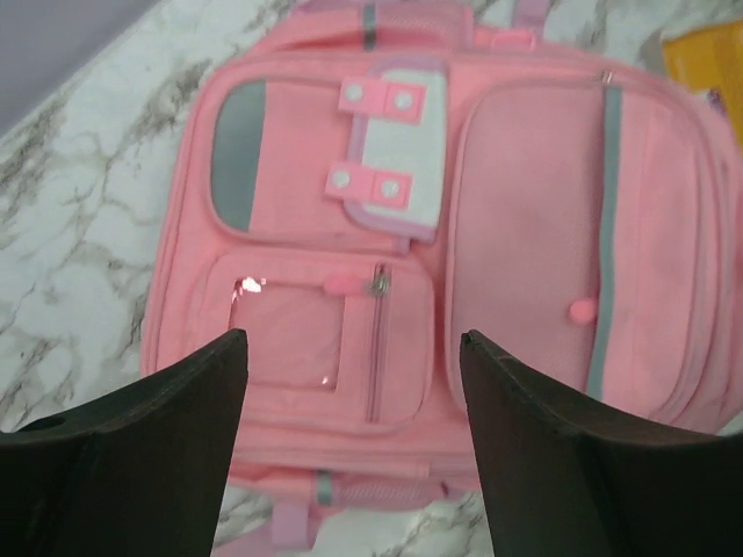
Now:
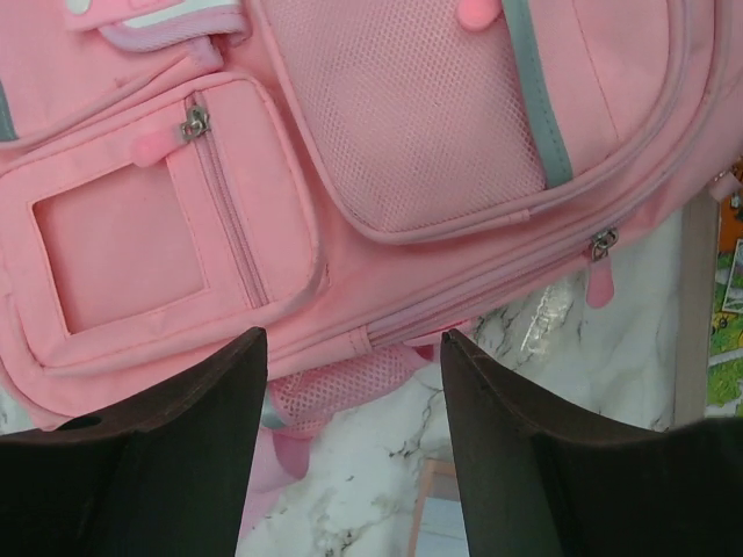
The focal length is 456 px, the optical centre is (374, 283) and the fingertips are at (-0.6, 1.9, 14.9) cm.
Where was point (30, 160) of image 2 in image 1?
[250, 251]
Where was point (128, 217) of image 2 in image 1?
[299, 319]
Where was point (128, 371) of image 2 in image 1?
[250, 424]
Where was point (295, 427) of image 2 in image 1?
[332, 509]
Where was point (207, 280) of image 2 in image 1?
[339, 386]
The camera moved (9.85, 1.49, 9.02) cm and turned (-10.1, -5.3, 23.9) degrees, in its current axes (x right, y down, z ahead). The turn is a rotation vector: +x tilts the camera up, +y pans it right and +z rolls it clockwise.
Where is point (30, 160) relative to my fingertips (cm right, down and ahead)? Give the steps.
Same point in image 1: (250, 251)
Lens distortion: small
Without the rotation = (250, 251) rotated by (10.1, 5.3, -23.9) degrees = (273, 217)
Disparity in x = 273 - 30 = 243 px
Pixels from centre = 273 - 374 = -101 px
Depth = (focal length · move right - pixels from centre · move ahead) / disparity = (456 · 9.85 - (-101) · 9.02) / 243 = (4491.6 - (-911.02)) / 243 = 5402.62 / 243 = 22.2 cm
Right of the camera ≈ -17.0 cm
Down from the camera ≈ -6.1 cm
Offset = (right, down, depth) - fingertips = (-17.0, -6.1, 22.2) - (-0.6, 1.9, 14.9) = (-16.4, -8.0, 7.3) cm
If I closed now, would that point be between the fingertips? no
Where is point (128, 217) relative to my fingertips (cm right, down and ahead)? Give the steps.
Same point in image 1: (299, 319)
Lens distortion: small
Without the rotation = (299, 319) rotated by (10.1, 5.3, -23.9) degrees = (345, 259)
Disparity in x = 345 - 128 = 217 px
Pixels from centre = 345 - 374 = -29 px
Depth = (focal length · move right - pixels from centre · move ahead) / disparity = (456 · 9.85 - (-29) · 9.02) / 217 = (4491.6 - (-261.58)) / 217 = 4753.18 / 217 = 21.9 cm
Right of the camera ≈ -12.0 cm
Down from the camera ≈ -3.2 cm
Offset = (right, down, depth) - fingertips = (-12.0, -3.2, 21.9) - (-0.6, 1.9, 14.9) = (-11.4, -5.1, 7.0) cm
If I closed now, would that point be between the fingertips? no
